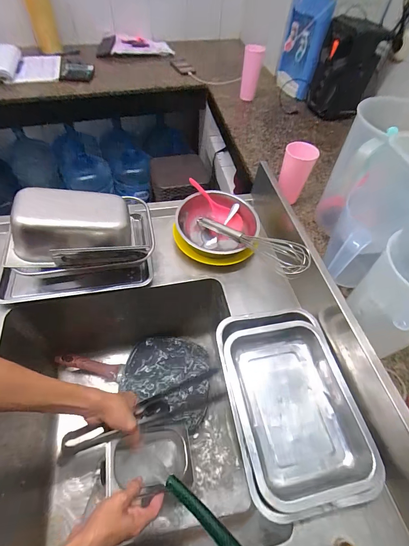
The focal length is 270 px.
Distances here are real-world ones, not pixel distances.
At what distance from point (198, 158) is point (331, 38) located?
2.412ft

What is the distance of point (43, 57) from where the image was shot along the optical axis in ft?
4.263

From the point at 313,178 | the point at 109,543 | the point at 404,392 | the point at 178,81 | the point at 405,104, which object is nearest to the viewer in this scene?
the point at 109,543

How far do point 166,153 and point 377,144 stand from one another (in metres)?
1.494

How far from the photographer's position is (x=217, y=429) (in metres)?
0.727

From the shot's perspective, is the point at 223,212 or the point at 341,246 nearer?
the point at 341,246

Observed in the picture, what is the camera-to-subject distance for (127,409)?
481 mm

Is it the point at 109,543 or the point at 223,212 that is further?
the point at 223,212

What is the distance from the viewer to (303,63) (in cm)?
124.5

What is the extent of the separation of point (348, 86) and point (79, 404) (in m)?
1.341

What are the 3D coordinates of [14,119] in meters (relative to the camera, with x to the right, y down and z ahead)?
(-0.829, -0.668, 1.191)

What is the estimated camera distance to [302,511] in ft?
1.209

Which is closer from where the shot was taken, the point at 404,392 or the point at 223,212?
the point at 404,392

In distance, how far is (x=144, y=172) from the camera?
1627mm

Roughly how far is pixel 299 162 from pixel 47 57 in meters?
1.371

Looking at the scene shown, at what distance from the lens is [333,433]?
18.18 inches

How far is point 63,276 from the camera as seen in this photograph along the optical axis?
597 millimetres

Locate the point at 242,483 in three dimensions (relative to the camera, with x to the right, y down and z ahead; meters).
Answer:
(0.091, 0.500, 0.650)

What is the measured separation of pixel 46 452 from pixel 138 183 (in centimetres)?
140.1

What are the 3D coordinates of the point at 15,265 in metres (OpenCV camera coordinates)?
(-0.375, -0.014, 0.541)

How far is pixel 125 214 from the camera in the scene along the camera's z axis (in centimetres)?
60.4

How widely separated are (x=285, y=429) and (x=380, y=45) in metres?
1.377

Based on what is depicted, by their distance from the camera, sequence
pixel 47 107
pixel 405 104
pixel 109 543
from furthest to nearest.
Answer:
pixel 47 107 → pixel 405 104 → pixel 109 543
